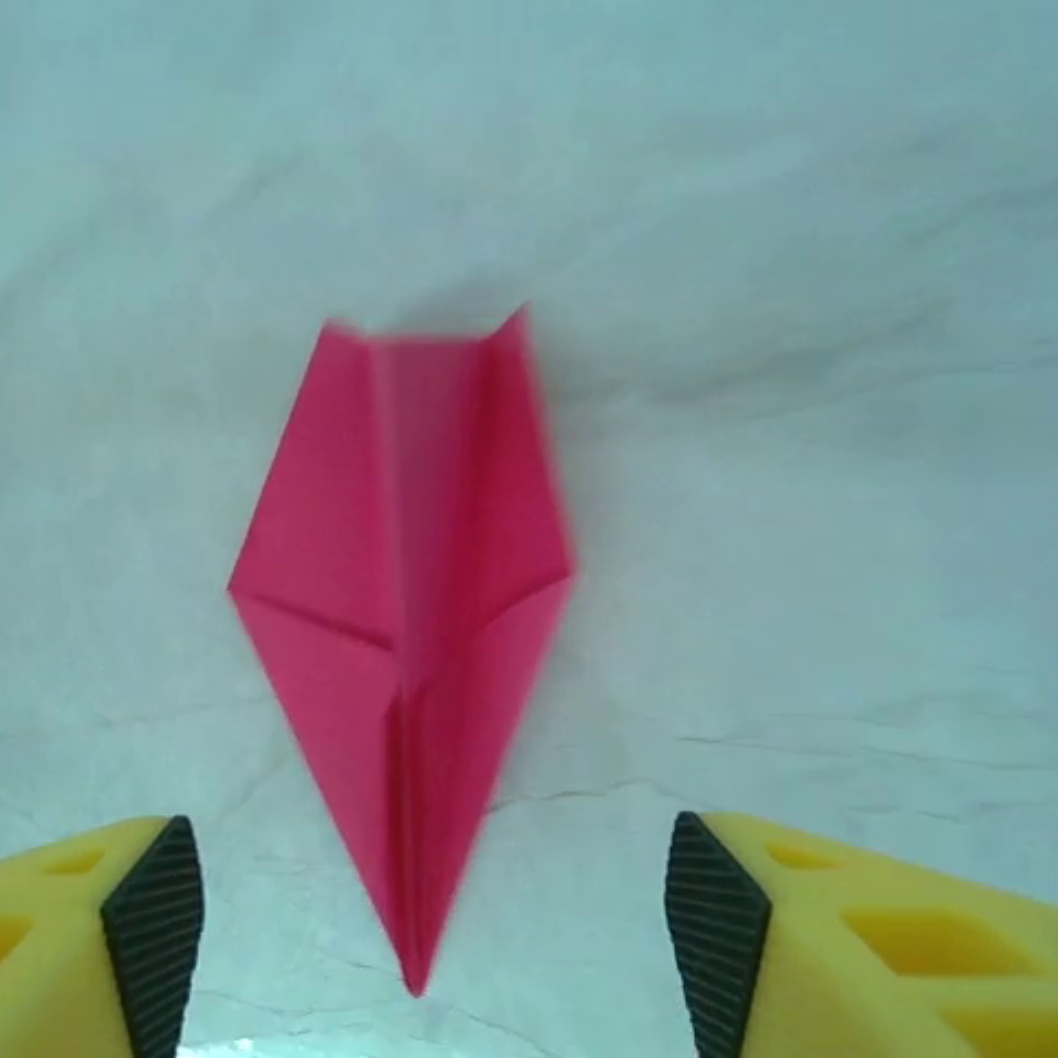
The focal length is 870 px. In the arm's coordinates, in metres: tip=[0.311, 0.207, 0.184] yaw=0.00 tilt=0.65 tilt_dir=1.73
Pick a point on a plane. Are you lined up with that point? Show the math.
Plane: at (404, 640)
Spot straight below the gripper: (500, 750)
Error right in the image ≈ -0.029 m
Error up in the image ≈ 0.033 m
Image right, in the arm's axes = (cos(yaw), sin(yaw)) = (cos(0.00), sin(0.00)) = (1.000, 0.000)
Image up, in the arm's axes = (-sin(yaw), cos(yaw)) = (0.000, 1.000)
Move = error right · image right + error up · image up = -0.029 · (1.000, 0.000) + 0.033 · (0.000, 1.000) = (-0.029, 0.033) m
Goal = tip + move = (0.311, 0.207) + (-0.029, 0.033) = (0.282, 0.240) m
Distance to move = √((-0.029)² + 0.033²) = 0.044 m
Lined up (within 0.02 m)? 0.044 ≥ 0.02, so no
